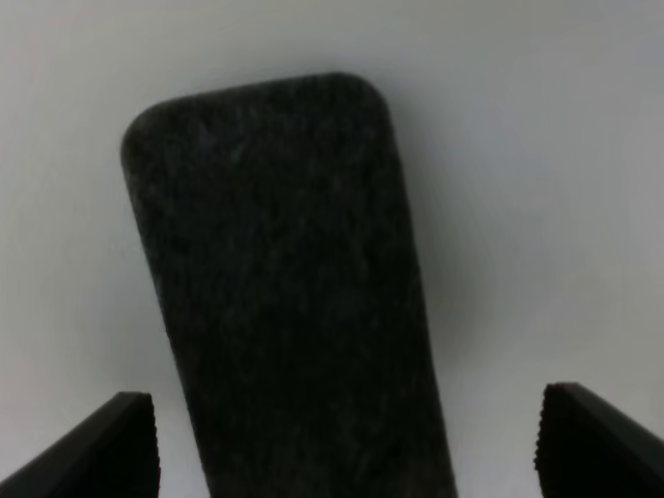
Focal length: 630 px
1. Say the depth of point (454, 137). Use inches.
4.9 in
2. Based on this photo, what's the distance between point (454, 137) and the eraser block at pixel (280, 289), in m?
0.046 m
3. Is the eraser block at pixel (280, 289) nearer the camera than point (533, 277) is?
Yes
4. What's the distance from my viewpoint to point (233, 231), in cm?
10.8 cm
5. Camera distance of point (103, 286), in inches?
4.7 in
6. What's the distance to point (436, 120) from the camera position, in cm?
12.3 cm
